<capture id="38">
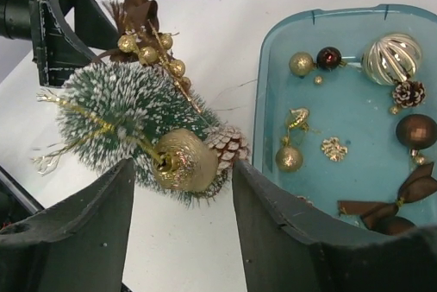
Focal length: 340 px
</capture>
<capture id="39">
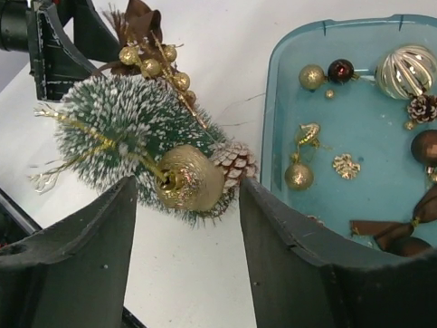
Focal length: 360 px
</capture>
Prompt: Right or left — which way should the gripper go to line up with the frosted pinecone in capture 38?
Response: Right.

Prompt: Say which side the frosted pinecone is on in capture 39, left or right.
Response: Right.

